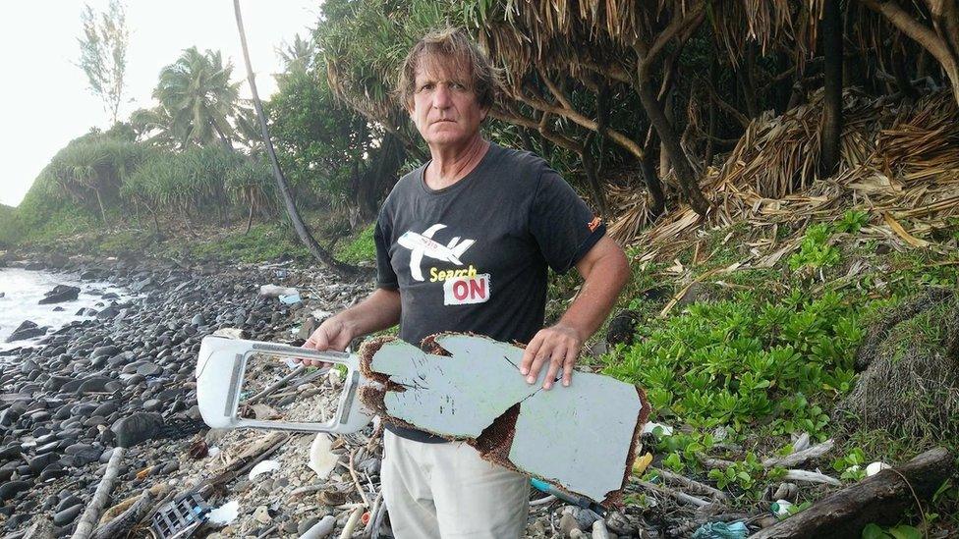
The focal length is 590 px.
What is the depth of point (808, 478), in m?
2.28
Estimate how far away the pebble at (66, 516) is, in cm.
420.3
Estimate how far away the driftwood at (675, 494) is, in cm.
239.1
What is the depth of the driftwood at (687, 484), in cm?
242.8
